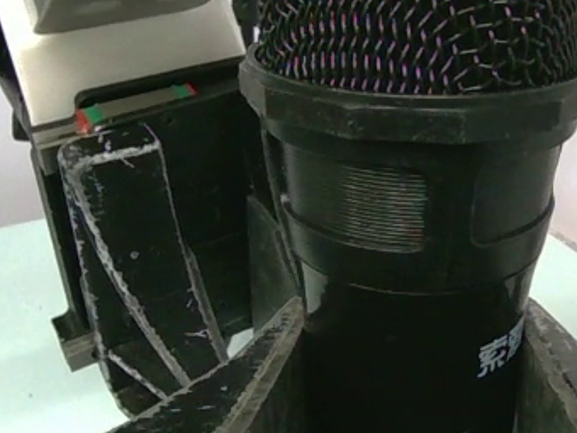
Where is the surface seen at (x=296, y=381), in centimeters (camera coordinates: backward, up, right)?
(-10.8, -2.4, 0.2)

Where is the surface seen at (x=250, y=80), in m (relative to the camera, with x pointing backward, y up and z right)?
(-0.102, 0.018, -0.005)

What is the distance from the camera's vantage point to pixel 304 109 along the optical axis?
9.2 centimetres

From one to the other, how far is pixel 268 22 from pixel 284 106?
1.3 centimetres

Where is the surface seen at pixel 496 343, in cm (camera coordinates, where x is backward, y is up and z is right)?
(-10.6, -1.9, 3.1)

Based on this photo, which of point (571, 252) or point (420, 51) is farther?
point (571, 252)

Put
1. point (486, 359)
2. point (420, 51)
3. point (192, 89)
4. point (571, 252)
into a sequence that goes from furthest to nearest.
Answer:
1. point (571, 252)
2. point (192, 89)
3. point (486, 359)
4. point (420, 51)

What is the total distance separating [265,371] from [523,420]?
40mm

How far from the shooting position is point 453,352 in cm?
10.3

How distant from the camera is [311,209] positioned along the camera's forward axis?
0.101 metres

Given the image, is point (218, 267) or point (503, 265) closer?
point (503, 265)

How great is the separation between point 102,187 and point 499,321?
10.7 centimetres

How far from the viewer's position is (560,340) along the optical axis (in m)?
0.110

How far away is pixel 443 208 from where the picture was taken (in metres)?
0.092

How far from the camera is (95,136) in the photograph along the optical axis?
0.591 ft

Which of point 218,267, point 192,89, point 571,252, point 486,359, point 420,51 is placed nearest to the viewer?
point 420,51

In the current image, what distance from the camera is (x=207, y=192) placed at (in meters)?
0.207

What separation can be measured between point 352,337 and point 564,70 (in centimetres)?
4.8

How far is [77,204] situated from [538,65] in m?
0.124

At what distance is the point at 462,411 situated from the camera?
0.358 ft

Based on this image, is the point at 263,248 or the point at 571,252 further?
the point at 571,252

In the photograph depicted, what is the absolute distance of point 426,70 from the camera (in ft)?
0.281
